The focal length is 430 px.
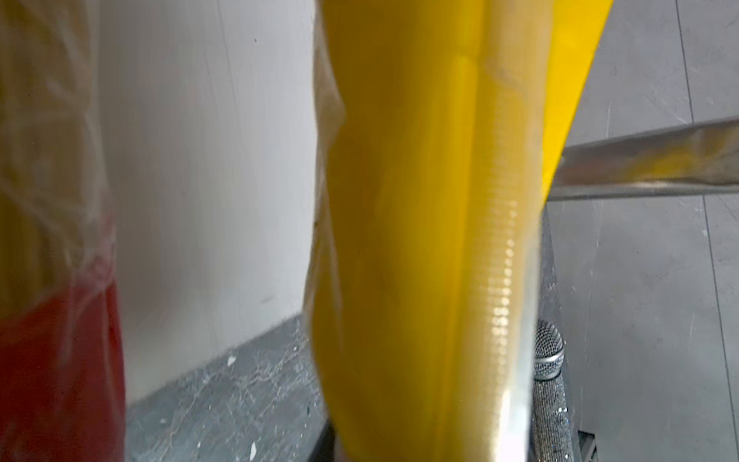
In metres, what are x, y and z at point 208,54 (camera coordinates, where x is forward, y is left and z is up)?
(0.149, 0.055, 0.058)

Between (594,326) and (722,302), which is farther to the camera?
(594,326)

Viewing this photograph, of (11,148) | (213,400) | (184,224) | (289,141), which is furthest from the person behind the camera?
(213,400)

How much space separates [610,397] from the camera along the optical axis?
0.613m

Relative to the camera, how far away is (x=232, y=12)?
154 millimetres

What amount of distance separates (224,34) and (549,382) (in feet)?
1.383

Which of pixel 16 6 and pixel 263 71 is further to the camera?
pixel 263 71

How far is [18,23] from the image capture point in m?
0.088

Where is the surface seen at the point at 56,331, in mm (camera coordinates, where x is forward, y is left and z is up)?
(92, 58, -17)

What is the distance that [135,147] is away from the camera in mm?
134

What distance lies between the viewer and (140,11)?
5.23 inches

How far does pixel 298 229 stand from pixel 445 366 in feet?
0.420

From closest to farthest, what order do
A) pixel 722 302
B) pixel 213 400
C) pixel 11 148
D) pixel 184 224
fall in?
pixel 11 148 → pixel 184 224 → pixel 213 400 → pixel 722 302

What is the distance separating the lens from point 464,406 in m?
0.056

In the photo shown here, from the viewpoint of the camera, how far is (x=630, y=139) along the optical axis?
0.683 feet

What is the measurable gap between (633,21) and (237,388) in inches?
22.58

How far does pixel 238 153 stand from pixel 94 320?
72 mm

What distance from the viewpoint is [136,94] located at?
13.3 centimetres

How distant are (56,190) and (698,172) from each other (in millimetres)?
240

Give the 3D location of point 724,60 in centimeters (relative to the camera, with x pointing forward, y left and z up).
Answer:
(43.1, -41.8, 18.5)

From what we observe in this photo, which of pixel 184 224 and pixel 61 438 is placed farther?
pixel 184 224

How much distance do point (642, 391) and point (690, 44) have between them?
1.429 ft

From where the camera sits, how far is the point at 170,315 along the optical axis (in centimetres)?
14.2
